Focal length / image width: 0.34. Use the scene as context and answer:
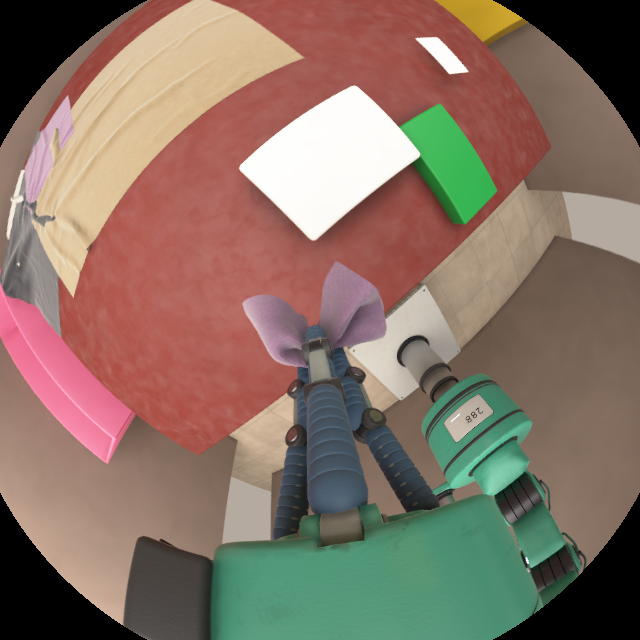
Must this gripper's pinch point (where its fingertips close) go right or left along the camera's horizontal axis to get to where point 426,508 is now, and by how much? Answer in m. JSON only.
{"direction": "right", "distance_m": 0.046}

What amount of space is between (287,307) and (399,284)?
362 millimetres

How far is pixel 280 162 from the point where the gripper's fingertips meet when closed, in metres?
0.293

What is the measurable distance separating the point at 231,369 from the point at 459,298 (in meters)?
1.495

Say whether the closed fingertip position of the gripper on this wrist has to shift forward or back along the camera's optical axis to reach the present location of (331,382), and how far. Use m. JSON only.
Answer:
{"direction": "back", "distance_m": 0.076}

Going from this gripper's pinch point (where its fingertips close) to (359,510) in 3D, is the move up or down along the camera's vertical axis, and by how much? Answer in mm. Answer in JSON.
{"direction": "down", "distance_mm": 17}

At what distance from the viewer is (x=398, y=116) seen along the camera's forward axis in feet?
1.009

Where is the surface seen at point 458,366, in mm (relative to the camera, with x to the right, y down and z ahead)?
(1075, 361, 1442)

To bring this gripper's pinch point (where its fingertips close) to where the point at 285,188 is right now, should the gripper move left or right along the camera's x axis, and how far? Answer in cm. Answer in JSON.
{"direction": "left", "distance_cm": 5.3}

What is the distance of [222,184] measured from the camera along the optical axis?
1.134 feet

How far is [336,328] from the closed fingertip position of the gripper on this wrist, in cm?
3.1

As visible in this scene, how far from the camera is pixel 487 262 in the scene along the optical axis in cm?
124.5

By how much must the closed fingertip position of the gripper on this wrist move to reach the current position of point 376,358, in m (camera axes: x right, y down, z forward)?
(0.283, 0.165, 0.889)

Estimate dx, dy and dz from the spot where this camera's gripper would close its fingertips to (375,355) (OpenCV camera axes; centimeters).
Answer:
(27.5, 14.8, 88.1)

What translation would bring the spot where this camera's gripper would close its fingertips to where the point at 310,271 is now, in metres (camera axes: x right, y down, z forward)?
(-0.020, -0.127, 0.265)

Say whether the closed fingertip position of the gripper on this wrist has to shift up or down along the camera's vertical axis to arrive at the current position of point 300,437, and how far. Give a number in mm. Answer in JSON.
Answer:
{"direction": "down", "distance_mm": 35}

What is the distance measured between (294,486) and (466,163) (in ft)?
1.910

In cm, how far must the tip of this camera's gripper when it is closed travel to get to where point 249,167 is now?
30.1

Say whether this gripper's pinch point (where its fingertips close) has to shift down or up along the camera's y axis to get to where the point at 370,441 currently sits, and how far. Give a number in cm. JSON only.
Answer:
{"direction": "down", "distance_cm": 3.7}

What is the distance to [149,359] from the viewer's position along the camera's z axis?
0.482 meters
